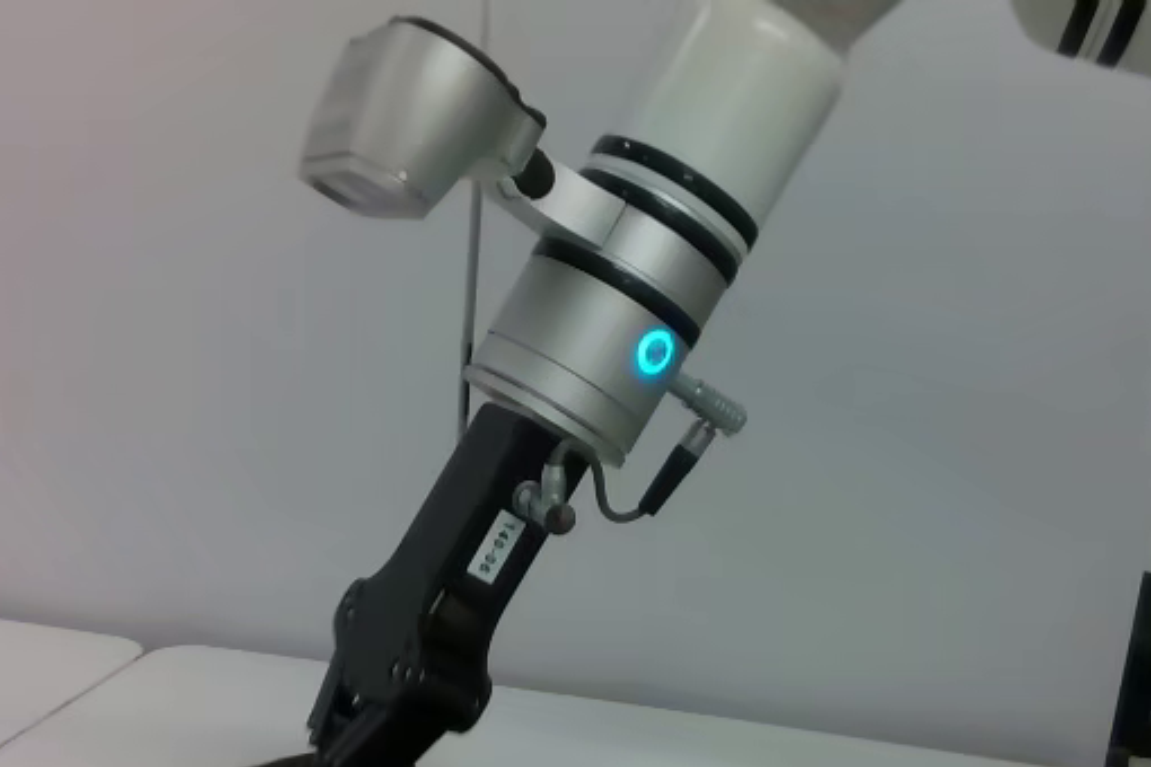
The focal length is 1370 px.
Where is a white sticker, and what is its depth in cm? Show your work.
Pixel: (488, 562)
Edges: (478, 579), (514, 517)
Size in pixels = √((514 − 478)² + (579 − 517)²) = 72 px
Physical size ≈ 2.4 cm
Depth = focal length × physical size / size in pixels = 1370 × 2.4 / 72 = 45.7 cm
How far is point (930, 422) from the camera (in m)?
0.760
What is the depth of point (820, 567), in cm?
78.7
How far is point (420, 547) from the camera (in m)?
0.461
